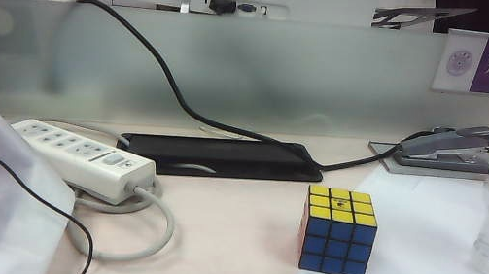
Query: Judging by the image, how wide do you think the colourful cube is? Answer in cm. Return JSON.
Result: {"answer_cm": 6.0}
Query: Length of the straight line joining the power strip seen at [105, 170] and the colourful cube seen at [338, 223]? Answer in cm. Return JSON.
Result: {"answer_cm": 22.6}
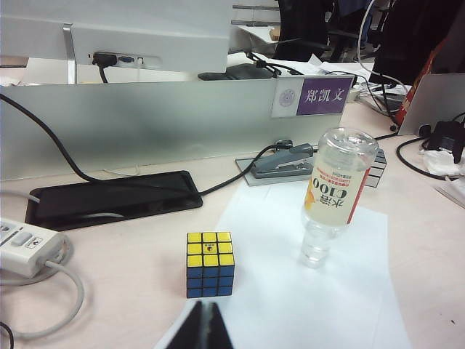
Query: Judging by the image, how wide do you think the bottle is? Answer in cm. Return JSON.
Result: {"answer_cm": 5.9}
Query: Length of the straight line joining the white power strip seen at [27, 245] and the bottle seen at [347, 152]? Answer in cm. Return JSON.
Result: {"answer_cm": 38.8}
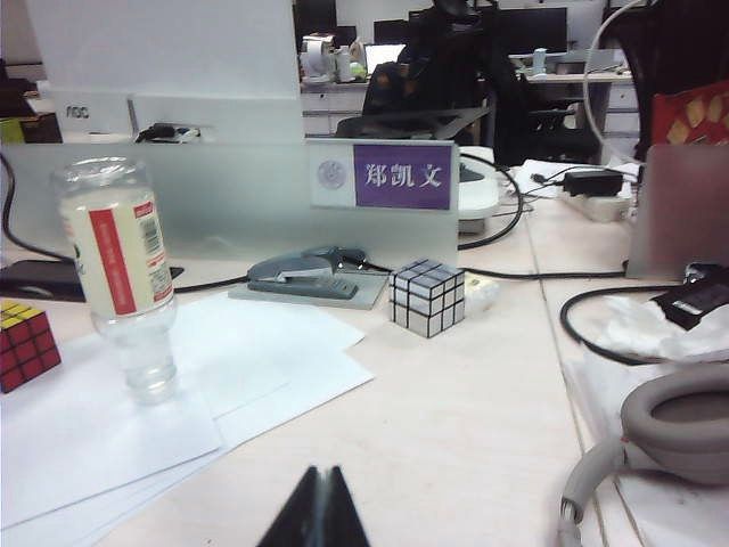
Query: Length of the straight line joining the power strip seen at [600, 210] and the colourful cube seen at [426, 287]? Answer in cm. Return JSON.
Result: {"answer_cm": 45.9}
